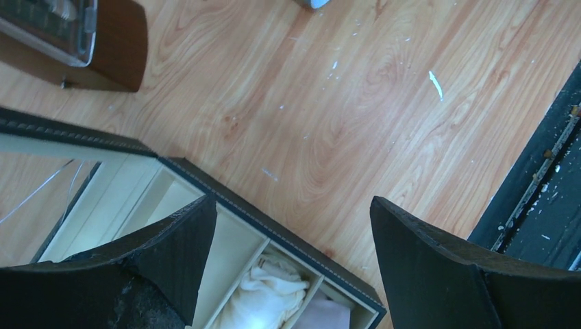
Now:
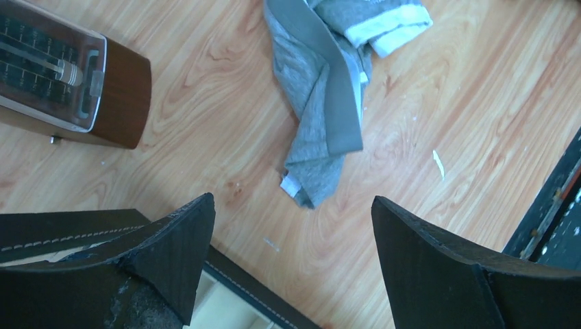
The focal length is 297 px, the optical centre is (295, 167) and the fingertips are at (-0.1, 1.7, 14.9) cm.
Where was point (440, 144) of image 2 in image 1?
[436, 63]
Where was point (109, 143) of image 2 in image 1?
[112, 85]
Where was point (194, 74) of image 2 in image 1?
[186, 16]
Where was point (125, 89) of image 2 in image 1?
[121, 30]
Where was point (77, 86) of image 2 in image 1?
[73, 21]
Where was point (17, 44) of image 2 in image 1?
out of view
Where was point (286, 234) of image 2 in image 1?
[283, 163]
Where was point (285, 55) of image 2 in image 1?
out of view
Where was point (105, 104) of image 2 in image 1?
[101, 41]
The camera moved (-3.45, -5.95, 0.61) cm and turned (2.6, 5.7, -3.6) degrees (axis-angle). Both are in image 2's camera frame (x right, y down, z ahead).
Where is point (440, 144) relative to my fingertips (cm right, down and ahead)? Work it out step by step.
In image 1: (436, 63)
Lens distortion: small
Corrected for the turn = (436, 63) rotated by (-2.6, -5.7, 3.6) degrees = (405, 89)
Disparity in y = 89 - 144 = -55 px
Pixels from centre = 89 - 167 = -78 px
Depth = (focal length × move down - pixels from centre × move ahead) / disparity = (297 × (-5.95) - (-78) × 0.61) / (-55) = (-1767.15 - (-47.58)) / (-55) = -1719.57 / (-55) = 31.3 cm
Right of the camera = (x - centre x) × depth / focal length = (440 - 295) × 31.3 / 297 = 15.3 cm
Down from the camera = (y - centre y) × depth / focal length = (144 - 167) × 31.3 / 297 = -2.4 cm
Offset = (right, down, depth) - fingertips = (15.3, -2.4, 31.3) - (-0.1, 1.7, 14.9) = (15.4, -4.1, 16.4) cm
Between the fingers? no
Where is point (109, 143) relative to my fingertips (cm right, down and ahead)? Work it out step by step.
In image 1: (112, 85)
Lens distortion: small
Corrected for the turn = (112, 85) rotated by (-2.6, -5.7, 3.6) degrees = (77, 81)
Disparity in y = 81 - 143 = -62 px
Pixels from centre = 81 - 167 = -86 px
Depth = (focal length × move down - pixels from centre × move ahead) / disparity = (297 × (-5.95) - (-86) × 0.61) / (-62) = (-1767.15 - (-52.46)) / (-62) = -1714.69 / (-62) = 27.7 cm
Right of the camera ≈ -17.6 cm
Down from the camera ≈ -2.2 cm
Offset = (right, down, depth) - fingertips = (-17.6, -2.2, 27.7) - (-0.1, 1.7, 14.9) = (-17.5, -3.9, 12.8) cm
Between the fingers? no
